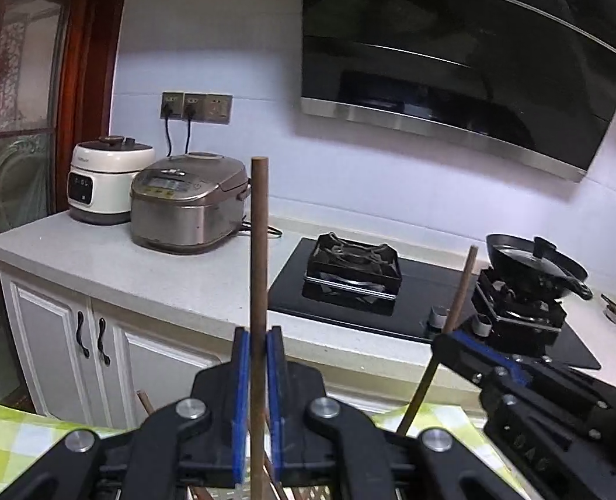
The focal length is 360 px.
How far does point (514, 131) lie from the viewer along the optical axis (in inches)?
33.28

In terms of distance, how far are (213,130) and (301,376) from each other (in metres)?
1.133

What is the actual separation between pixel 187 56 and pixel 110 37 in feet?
1.118

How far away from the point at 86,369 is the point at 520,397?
0.931m

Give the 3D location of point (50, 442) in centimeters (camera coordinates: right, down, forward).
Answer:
(-34.3, 27.1, 34.8)

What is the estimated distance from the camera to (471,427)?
0.549m

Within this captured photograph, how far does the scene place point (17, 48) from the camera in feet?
2.366

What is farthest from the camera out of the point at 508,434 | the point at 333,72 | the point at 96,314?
the point at 333,72

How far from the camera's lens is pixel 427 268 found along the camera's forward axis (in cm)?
100.6

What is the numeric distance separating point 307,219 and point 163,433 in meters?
1.091

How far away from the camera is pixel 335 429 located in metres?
0.073

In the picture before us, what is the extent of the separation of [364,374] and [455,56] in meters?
0.750

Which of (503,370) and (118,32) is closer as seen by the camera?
(503,370)

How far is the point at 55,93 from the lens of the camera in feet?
3.137

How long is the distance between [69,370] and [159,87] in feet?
3.148

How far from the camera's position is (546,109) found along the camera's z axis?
30.26 inches

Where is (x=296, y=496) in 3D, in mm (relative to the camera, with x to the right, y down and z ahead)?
(-3, 244, 297)

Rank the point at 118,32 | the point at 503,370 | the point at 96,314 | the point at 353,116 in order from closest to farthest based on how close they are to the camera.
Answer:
1. the point at 503,370
2. the point at 96,314
3. the point at 353,116
4. the point at 118,32

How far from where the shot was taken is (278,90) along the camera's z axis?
40.69 inches

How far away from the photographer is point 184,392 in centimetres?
70.3

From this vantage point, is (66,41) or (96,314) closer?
(96,314)

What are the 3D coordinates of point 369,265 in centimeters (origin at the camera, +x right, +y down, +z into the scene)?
(14.0, 3.4, 80.6)

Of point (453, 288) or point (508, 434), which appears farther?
point (453, 288)
